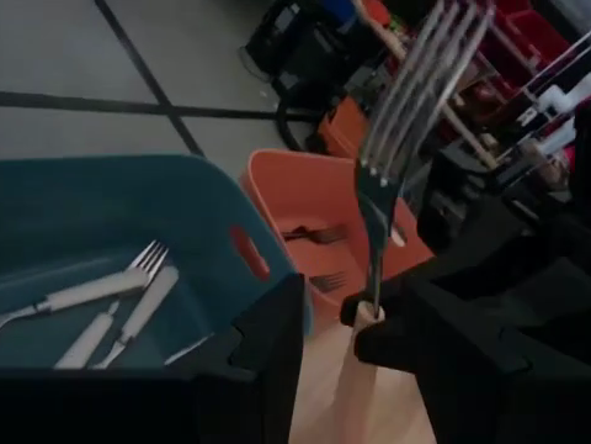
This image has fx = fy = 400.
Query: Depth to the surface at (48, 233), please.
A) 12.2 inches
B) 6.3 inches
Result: A) 12.2 inches
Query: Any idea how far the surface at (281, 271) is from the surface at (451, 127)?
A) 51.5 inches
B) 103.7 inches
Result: B) 103.7 inches
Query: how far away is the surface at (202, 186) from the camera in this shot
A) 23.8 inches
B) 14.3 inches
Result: B) 14.3 inches
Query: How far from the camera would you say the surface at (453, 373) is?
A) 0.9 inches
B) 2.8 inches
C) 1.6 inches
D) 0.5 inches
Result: B) 2.8 inches
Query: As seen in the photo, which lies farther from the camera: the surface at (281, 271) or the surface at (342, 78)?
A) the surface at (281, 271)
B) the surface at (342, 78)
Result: B) the surface at (342, 78)
